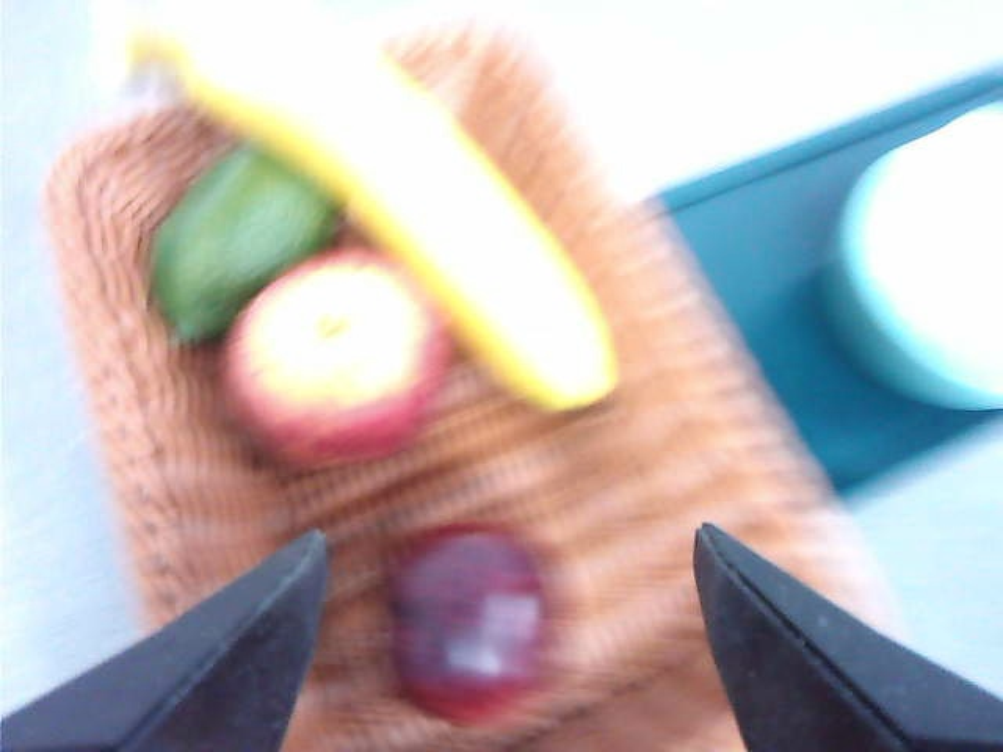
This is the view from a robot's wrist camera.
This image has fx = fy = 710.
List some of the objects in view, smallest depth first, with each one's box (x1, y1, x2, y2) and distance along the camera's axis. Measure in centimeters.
- red apple: [223, 248, 450, 467], 22.6 cm
- yellow banana: [133, 22, 617, 410], 25.4 cm
- green avocado: [152, 146, 340, 343], 26.0 cm
- brown wicker basket: [49, 28, 868, 752], 28.3 cm
- white cup: [827, 102, 1003, 409], 31.3 cm
- teal tray: [661, 67, 1003, 490], 34.5 cm

